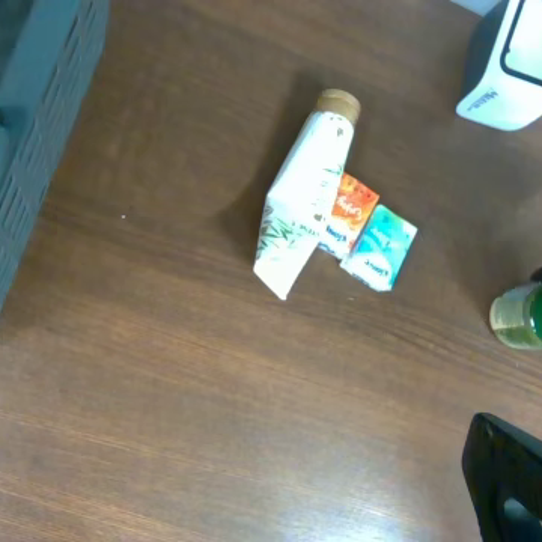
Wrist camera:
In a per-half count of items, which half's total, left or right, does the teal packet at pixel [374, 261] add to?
Right.
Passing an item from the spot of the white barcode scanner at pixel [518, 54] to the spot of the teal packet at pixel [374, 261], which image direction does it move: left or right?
Left.
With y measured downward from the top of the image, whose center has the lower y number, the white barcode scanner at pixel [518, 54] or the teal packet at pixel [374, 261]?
The white barcode scanner.
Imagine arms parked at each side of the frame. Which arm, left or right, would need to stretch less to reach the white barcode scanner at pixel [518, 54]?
Right.
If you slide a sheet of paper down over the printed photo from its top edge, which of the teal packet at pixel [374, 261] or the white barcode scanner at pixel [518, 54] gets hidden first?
The white barcode scanner.
